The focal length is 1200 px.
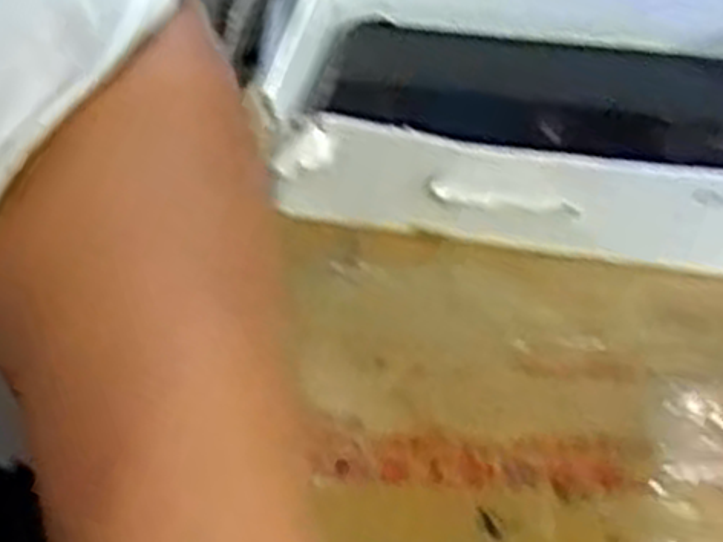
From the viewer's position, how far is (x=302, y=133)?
40.2cm

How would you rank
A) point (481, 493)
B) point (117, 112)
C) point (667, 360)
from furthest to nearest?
point (667, 360), point (481, 493), point (117, 112)

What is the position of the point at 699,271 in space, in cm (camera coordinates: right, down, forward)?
(11.6, 0.1, 41.4)

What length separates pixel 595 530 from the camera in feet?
1.115

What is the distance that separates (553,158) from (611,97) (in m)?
0.111

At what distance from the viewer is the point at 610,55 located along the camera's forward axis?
0.469m

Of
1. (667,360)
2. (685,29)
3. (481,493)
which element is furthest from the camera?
(685,29)

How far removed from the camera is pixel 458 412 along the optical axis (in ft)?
1.229

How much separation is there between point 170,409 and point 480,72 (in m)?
0.261

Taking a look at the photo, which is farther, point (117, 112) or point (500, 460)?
point (500, 460)

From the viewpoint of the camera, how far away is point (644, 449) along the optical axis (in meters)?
0.361

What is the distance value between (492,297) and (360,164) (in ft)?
0.208

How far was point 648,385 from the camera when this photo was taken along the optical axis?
1.246ft

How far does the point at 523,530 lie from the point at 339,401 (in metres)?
0.072

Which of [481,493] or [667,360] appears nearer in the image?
[481,493]

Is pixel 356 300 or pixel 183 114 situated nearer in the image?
pixel 183 114

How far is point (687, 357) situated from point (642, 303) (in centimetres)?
2.8

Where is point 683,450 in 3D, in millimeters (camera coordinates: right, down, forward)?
(98, 55, 359)

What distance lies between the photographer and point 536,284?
1.366ft

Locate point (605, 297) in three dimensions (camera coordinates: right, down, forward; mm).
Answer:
(84, 10, 412)

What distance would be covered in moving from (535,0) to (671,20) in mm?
50

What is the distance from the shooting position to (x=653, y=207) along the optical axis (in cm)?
39.3

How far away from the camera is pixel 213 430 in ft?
0.864
